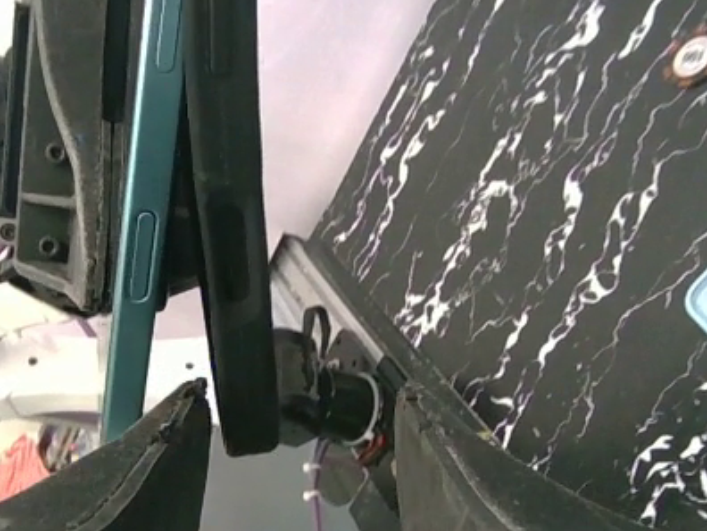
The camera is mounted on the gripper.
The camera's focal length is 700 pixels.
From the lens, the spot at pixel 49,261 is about 21.3 cm away.
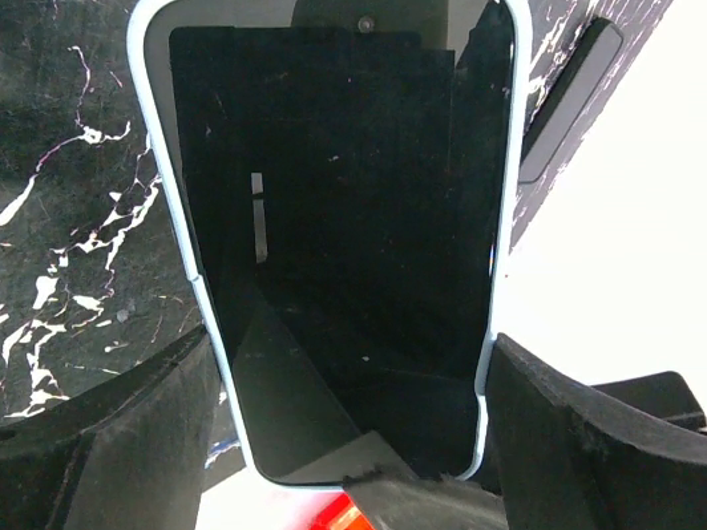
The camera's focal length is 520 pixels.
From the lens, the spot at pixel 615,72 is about 55.1 cm away.
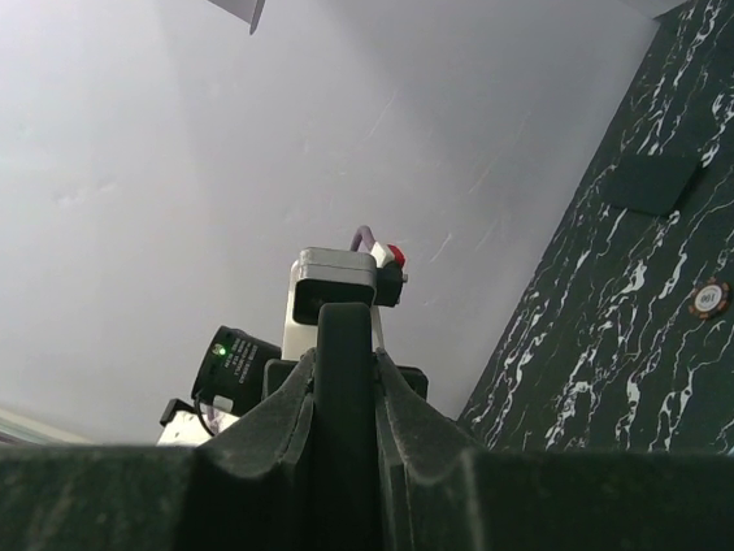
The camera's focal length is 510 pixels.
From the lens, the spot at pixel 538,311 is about 75.9 cm away.
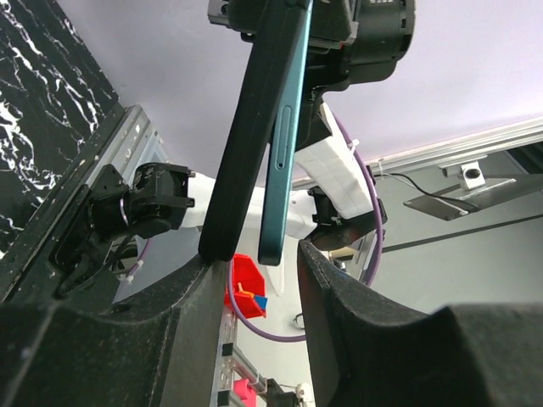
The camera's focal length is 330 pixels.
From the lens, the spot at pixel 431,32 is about 56.0 cm away.
